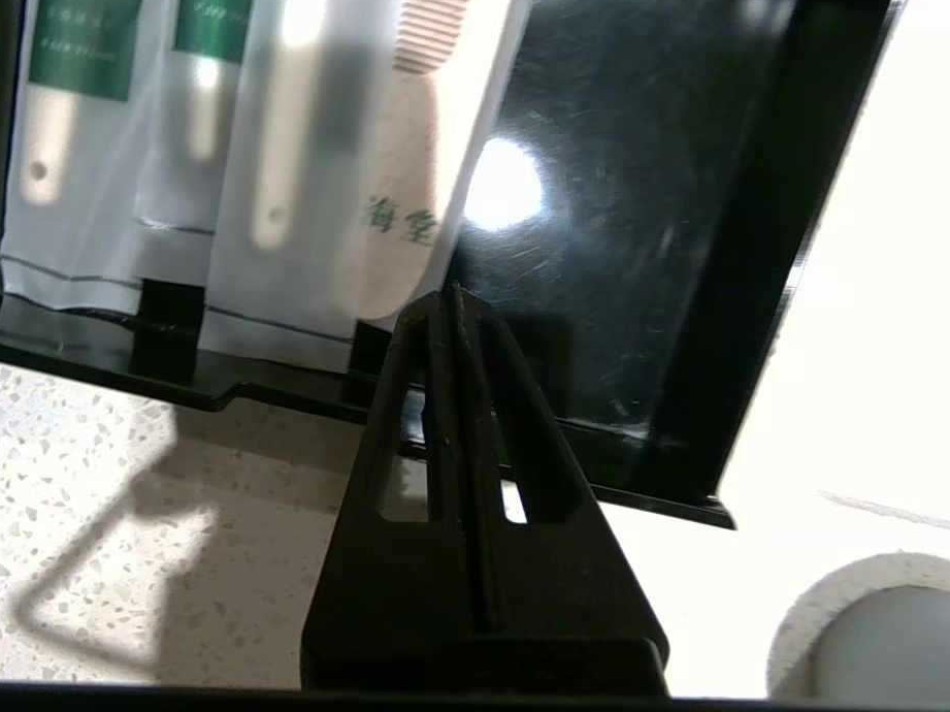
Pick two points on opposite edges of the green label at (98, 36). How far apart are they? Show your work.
Actual size ≈ 2.5 cm
Edges: (35, 27), (135, 42)
Size in the image = sqrt((135 - 35)^2 + (42 - 27)^2) = 101 px
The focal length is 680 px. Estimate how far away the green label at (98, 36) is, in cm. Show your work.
Distance = focal length * actual size / size in the image = 680 * 2.5 / 101 = 16.8 cm
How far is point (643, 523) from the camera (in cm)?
21.5
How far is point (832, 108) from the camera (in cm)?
15.1
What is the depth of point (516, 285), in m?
0.194
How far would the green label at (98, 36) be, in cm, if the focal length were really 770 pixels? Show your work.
Distance = focal length * actual size / size in the image = 770 * 2.5 / 101 = 19.1 cm
